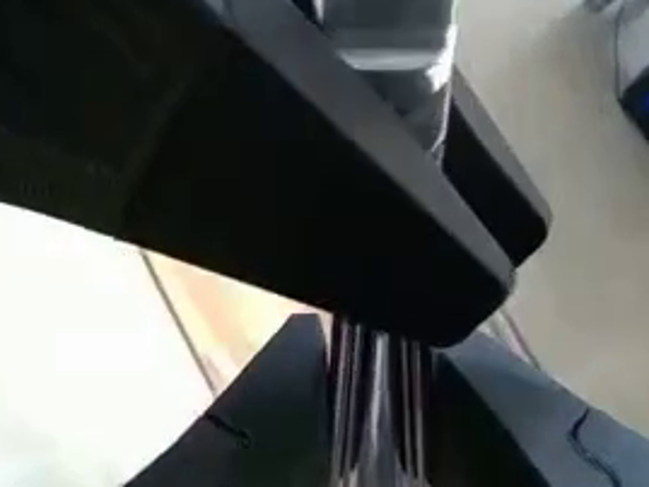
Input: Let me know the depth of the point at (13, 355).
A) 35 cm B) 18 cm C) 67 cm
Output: A) 35 cm
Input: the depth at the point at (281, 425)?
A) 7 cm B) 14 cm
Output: A) 7 cm
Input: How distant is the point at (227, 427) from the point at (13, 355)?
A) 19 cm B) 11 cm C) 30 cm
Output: C) 30 cm
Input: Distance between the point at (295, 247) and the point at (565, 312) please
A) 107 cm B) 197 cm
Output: B) 197 cm
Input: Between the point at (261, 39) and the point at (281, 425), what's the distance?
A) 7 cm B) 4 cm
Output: B) 4 cm
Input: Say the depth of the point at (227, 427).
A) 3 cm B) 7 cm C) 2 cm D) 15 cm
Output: B) 7 cm
